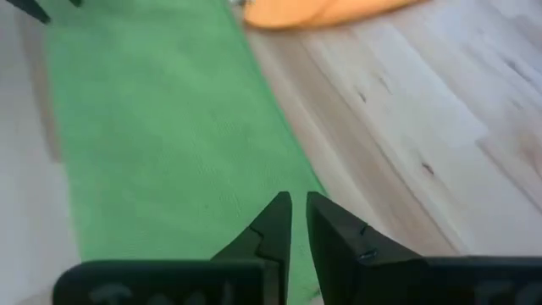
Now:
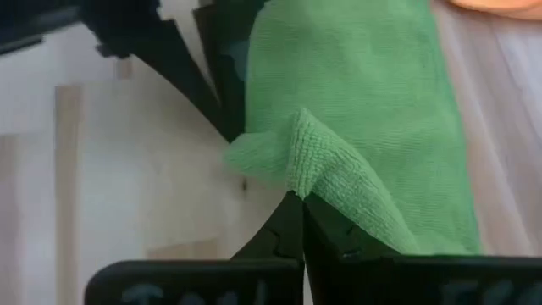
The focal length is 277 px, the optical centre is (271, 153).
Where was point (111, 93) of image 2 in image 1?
out of view
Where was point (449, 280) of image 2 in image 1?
on the gripper
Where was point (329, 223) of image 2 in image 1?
on the gripper
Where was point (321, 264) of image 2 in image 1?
on the gripper
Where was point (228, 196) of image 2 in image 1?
[69, 242]
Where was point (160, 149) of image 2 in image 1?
out of view
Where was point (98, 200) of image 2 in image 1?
out of view
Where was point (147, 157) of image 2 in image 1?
out of view
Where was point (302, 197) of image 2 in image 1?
on the gripper
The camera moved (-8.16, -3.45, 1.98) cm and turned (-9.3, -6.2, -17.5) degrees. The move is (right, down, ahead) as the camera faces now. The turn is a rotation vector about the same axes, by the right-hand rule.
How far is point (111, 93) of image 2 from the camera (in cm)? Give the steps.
In image 1: out of view, so can't triangulate
Depth by eye ≈ 16.2 cm
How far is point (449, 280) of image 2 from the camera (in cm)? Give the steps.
In image 1: it moves with the camera, so can't triangulate
Depth by eye ≈ 3.5 cm
